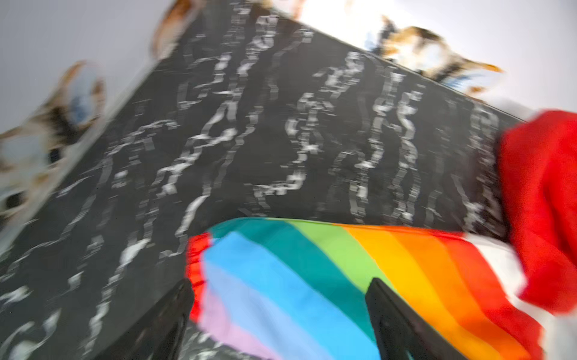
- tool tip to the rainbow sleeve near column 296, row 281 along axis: 3.0 inches
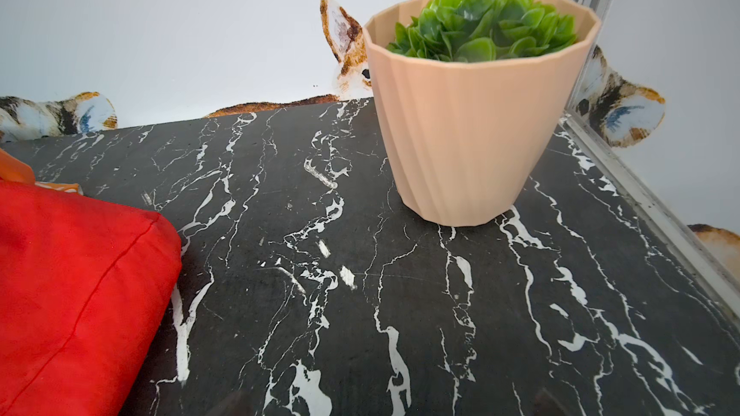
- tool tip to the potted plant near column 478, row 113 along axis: 4.0 inches
